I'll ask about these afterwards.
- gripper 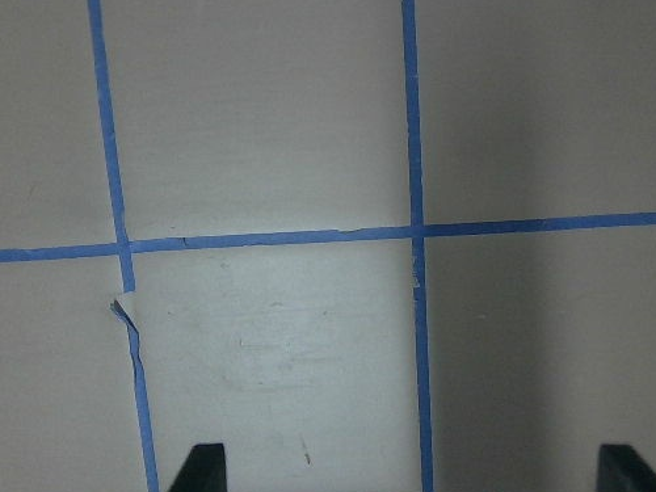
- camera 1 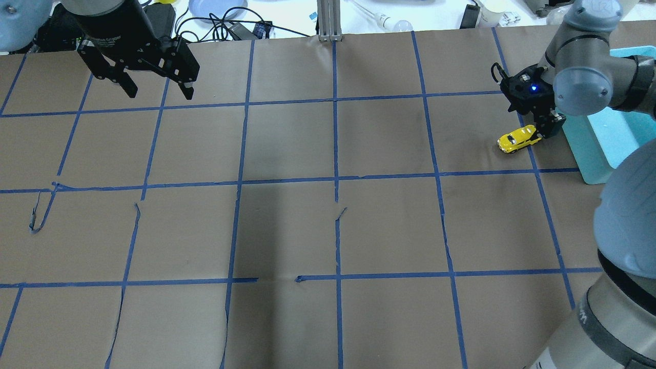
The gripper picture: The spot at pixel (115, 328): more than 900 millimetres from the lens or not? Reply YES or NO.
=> NO.
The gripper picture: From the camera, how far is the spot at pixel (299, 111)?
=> 478 millimetres.
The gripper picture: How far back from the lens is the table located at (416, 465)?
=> 528 millimetres.
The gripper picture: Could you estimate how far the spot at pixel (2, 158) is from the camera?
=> 506 millimetres.
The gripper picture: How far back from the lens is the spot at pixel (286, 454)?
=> 536 millimetres.
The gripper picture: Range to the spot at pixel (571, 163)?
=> 468 millimetres.
